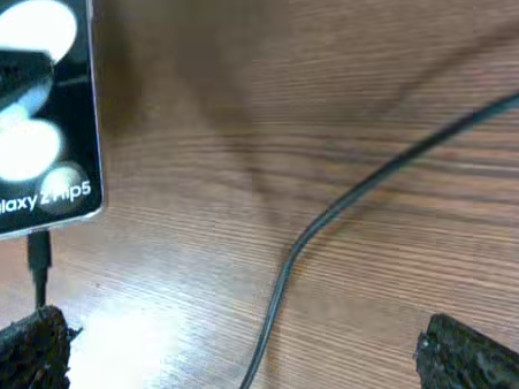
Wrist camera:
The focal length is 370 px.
Pointing the fingers straight at the phone at (33, 170) calls for a shift of 0.111 m to the left and 0.002 m up.
The phone at (33, 170) sits 0.191 m from the camera.
